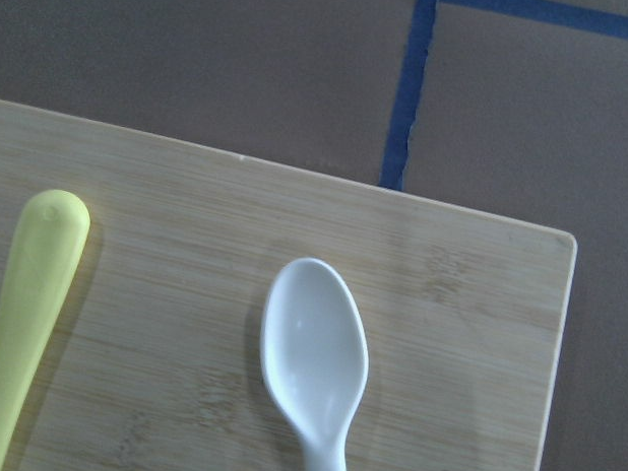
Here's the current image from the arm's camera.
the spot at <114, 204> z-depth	6.5 in.
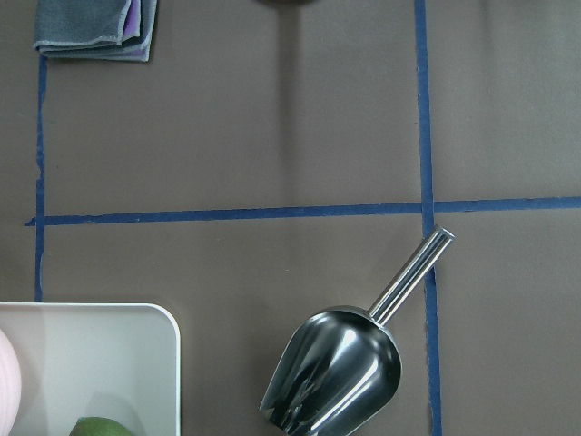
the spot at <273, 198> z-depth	16.4 in.
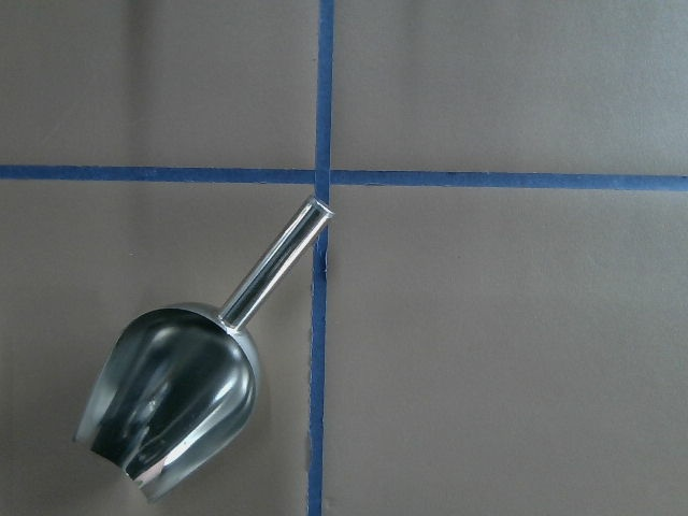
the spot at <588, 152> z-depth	13.3 in.
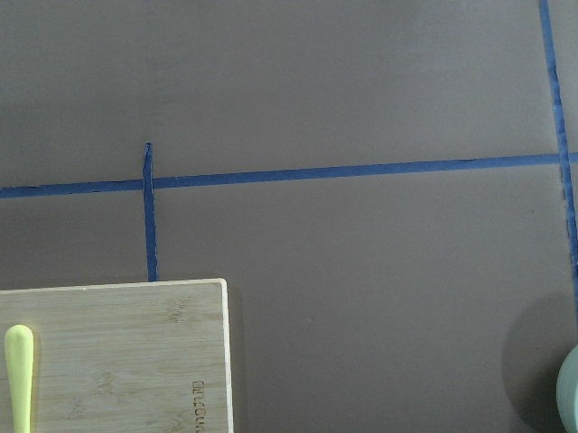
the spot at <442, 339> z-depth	15.6 in.
